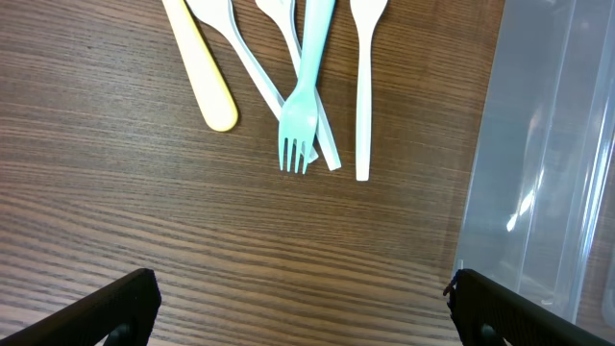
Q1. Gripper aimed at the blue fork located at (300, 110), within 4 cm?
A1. yes

